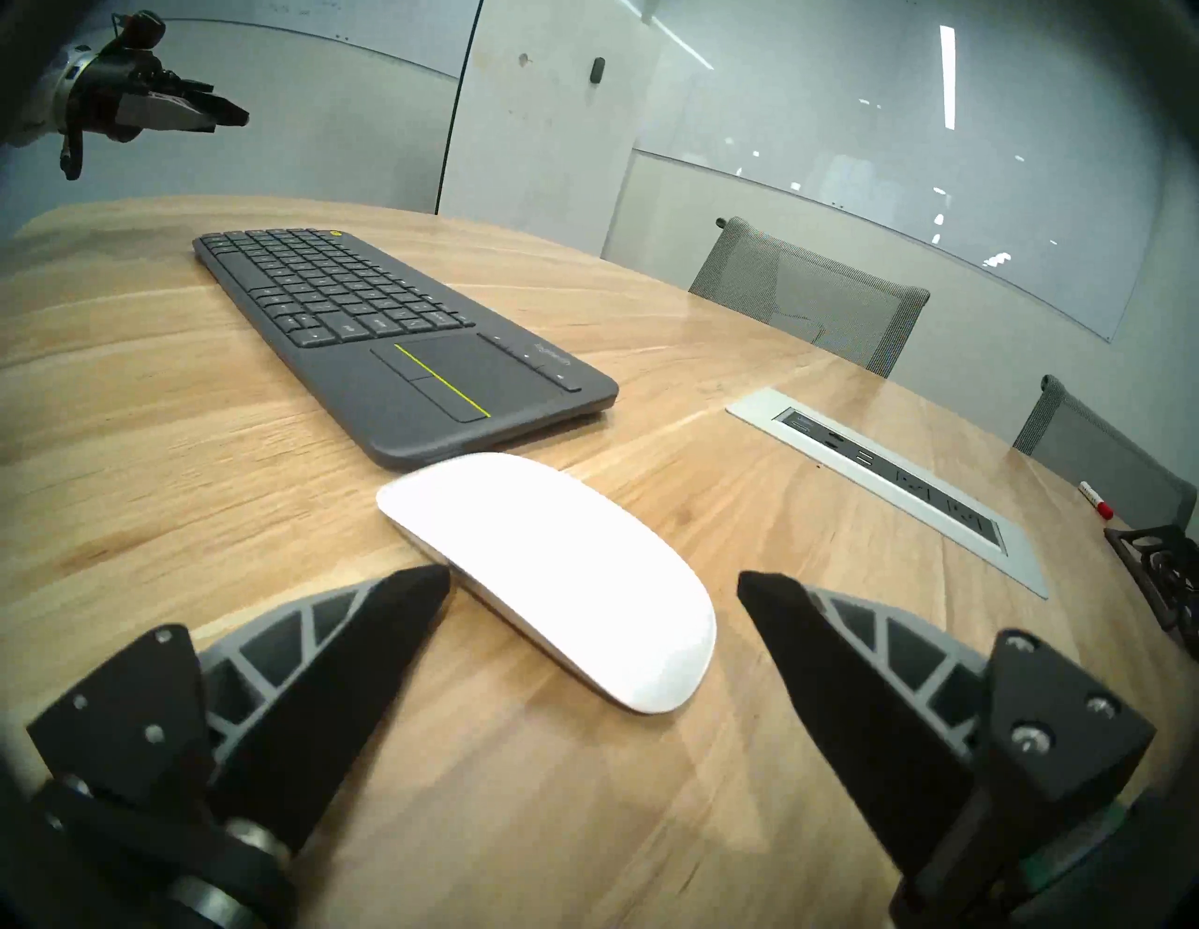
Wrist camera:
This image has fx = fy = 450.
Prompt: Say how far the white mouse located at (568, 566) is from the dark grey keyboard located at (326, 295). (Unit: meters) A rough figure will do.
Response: 0.23 meters.

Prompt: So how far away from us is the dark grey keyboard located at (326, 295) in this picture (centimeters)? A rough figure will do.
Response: 25 centimeters.

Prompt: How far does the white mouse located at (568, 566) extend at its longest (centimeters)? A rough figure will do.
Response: 11 centimeters.

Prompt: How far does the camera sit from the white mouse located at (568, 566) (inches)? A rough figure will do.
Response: 5 inches.

